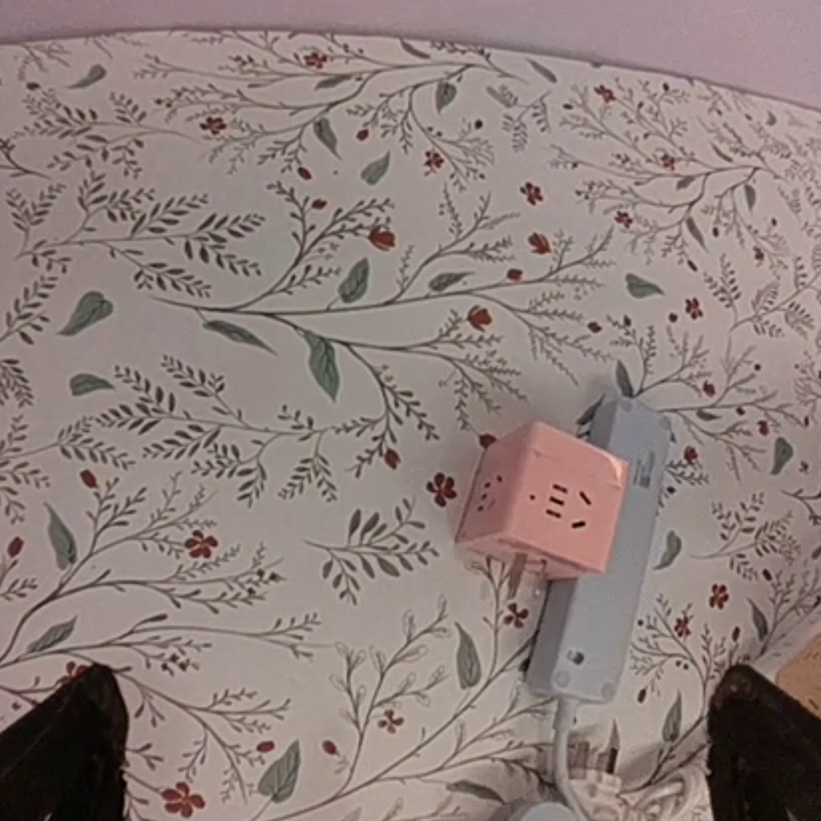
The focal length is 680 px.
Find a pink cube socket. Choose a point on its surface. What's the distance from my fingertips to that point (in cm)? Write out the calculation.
Where the fingertips would meet: at (418, 719), depth ≈ 9.3 cm
Pink cube socket: at (545, 501), depth ≈ 30.5 cm
Ahead = object depth - fingertip depth = 30.5 - 9.3 = 21.2 cm
Right of the fingertips ≈ 5.9 cm
Down from the fingertips ≈ 0.9 cm
Straight-line distance = √(ahead² + right² + down²) = √(21.2² + 5.9² + 0.9²) = 22.0 cm
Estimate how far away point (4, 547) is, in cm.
27.7
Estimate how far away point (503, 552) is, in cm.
33.1
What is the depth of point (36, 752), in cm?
6.7
